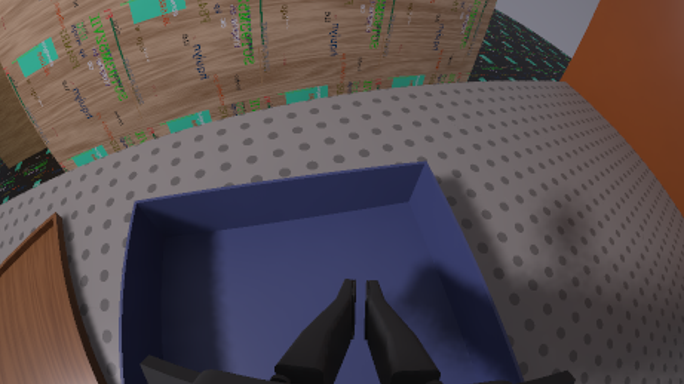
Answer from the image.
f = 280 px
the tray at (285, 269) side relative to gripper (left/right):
Left
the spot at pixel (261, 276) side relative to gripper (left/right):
Left
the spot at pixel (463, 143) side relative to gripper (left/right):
Right
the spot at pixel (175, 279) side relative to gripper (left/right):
Left
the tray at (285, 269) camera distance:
6.6 inches
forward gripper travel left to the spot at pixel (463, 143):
6.3 inches
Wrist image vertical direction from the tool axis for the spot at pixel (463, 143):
Up
